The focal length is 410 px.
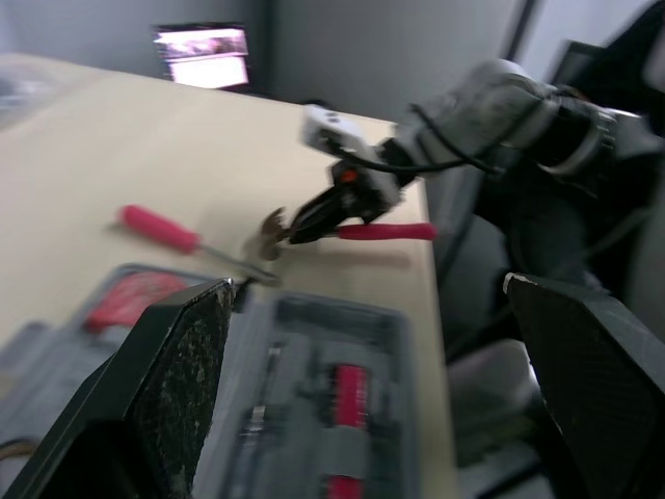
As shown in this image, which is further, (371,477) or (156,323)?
(371,477)

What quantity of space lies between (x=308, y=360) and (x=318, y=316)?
45 mm

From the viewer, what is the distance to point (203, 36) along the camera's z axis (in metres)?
0.997

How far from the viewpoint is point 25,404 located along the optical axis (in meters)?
0.239

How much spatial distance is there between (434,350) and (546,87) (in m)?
0.218

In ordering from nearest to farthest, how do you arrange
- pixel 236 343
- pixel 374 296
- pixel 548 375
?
pixel 548 375 < pixel 236 343 < pixel 374 296

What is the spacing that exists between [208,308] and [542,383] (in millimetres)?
72

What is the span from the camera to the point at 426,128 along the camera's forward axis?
0.343 m

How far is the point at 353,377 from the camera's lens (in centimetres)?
27.4

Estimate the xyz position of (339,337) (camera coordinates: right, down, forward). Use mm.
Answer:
(4, 66, 315)

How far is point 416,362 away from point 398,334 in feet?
0.081

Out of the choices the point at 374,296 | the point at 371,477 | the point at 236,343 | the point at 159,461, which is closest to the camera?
the point at 159,461

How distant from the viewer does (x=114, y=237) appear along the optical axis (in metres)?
0.382

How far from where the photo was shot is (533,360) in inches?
3.56

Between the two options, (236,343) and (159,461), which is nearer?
(159,461)

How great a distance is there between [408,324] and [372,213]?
0.111 meters

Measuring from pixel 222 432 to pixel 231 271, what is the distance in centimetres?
15.4

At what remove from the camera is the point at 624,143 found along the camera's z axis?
1.029 feet

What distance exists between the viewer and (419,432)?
0.872 ft

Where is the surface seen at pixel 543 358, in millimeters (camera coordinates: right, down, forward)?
(44, 22, 86)

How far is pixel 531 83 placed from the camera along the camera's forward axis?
0.988ft

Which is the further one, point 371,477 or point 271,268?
point 271,268

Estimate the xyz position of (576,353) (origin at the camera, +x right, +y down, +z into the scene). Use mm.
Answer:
(44, 19, 74)
